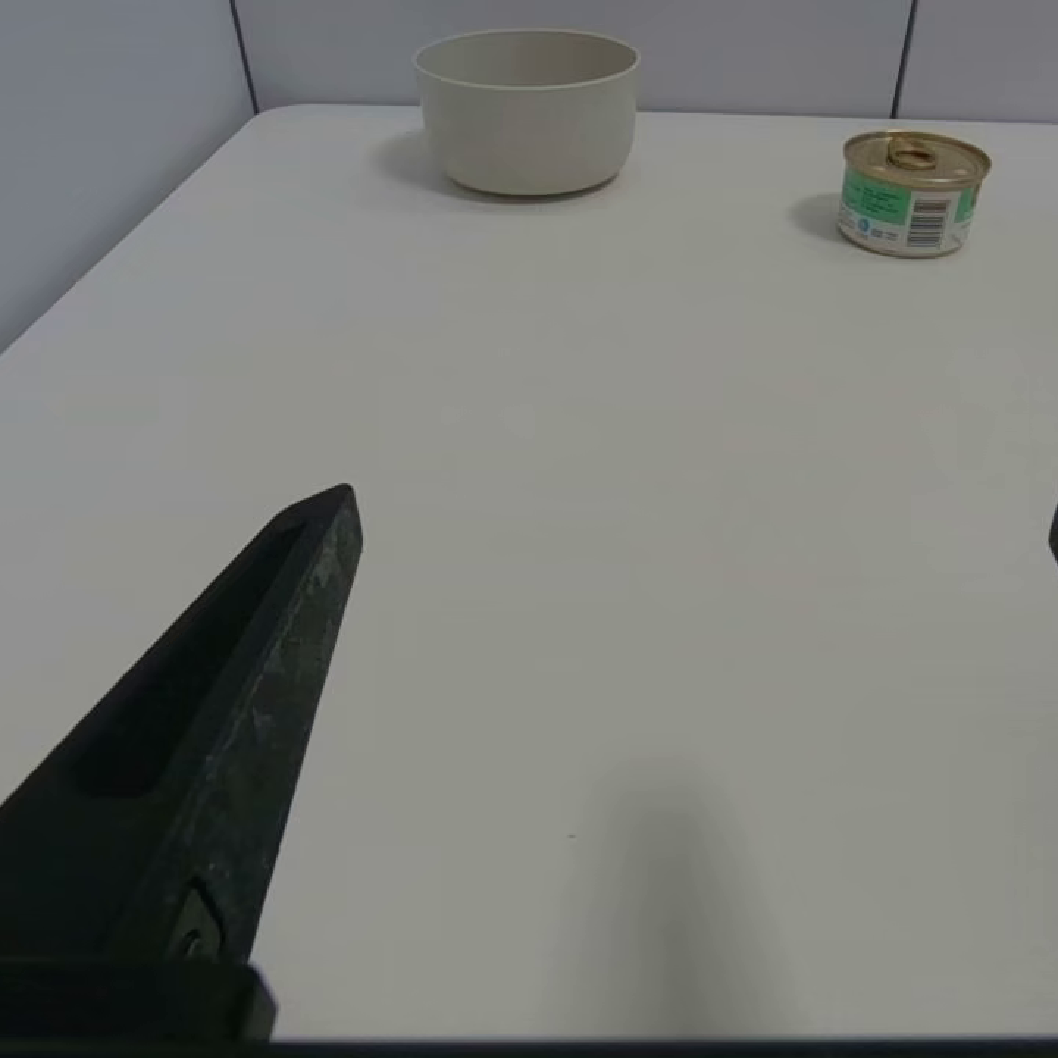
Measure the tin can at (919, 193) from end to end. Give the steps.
True size: about 5.8 cm
Edge pixels: (843, 187), (975, 199)
Size in pixels = sqrt((975 - 843)^2 + (199 - 187)^2) = 133 px
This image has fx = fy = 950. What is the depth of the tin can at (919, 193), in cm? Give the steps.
Distance from the camera = focal length * true size / size in pixels = 950 * 5.8 / 133 = 41.4 cm
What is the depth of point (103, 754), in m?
0.078
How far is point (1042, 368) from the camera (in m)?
0.358
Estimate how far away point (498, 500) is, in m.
0.292
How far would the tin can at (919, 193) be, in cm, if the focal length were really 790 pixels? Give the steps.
Distance from the camera = focal length * true size / size in pixels = 790 * 5.8 / 133 = 34.5 cm
